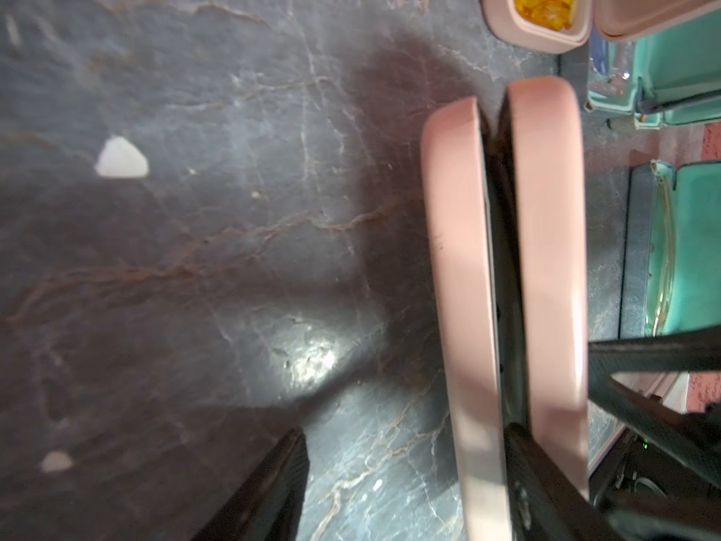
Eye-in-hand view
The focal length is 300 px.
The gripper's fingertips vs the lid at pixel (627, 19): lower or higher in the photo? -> lower
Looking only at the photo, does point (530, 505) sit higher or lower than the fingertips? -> lower
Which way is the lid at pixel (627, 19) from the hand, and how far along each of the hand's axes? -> right by 10.7 cm; up by 12.2 cm; forward by 11.9 cm
